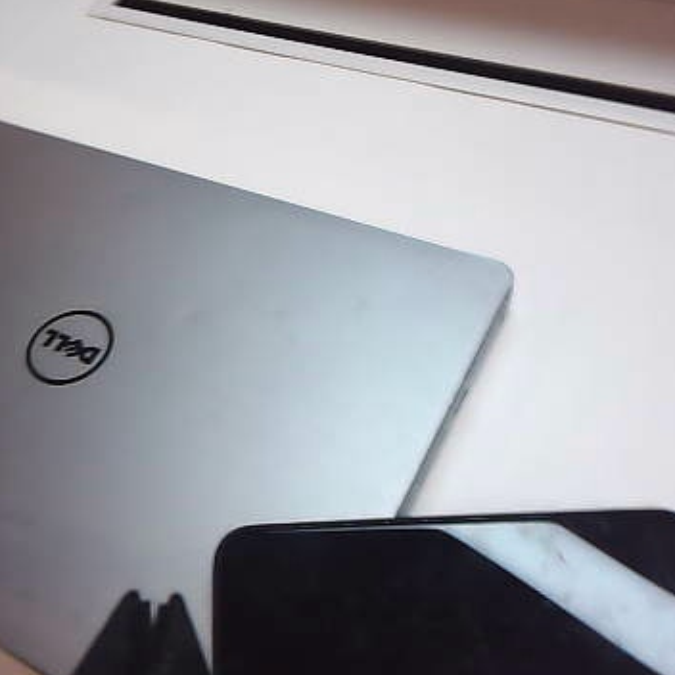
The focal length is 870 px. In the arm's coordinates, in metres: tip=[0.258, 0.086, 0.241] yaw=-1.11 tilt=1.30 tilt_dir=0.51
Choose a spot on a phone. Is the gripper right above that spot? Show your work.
Phone: pixel (528, 631)
Where the gripper would land: below the image
Gap right in the image ≈ 0.070 m
Gap up in the image ≈ 0.073 m
Image right, in the arm's axes = (cos(yaw), sin(yaw)) = (cos(-1.11), sin(-1.11)) = (0.445, -0.896)
Image up, in the arm's axes = (-sin(yaw), cos(yaw)) = (0.896, 0.445)
Move = gap right × image right + gap up × image up = 0.070 × (0.445, -0.896) + 0.073 × (0.896, 0.445) = (0.097, -0.030) m
Target = tip + move = (0.258, 0.086) + (0.097, -0.030) = (0.355, 0.056) m
Length of the move = √(0.097² + (-0.030)²) = 0.102 m
Lined up (within 0.02 m)? 0.102 ≥ 0.02, so no
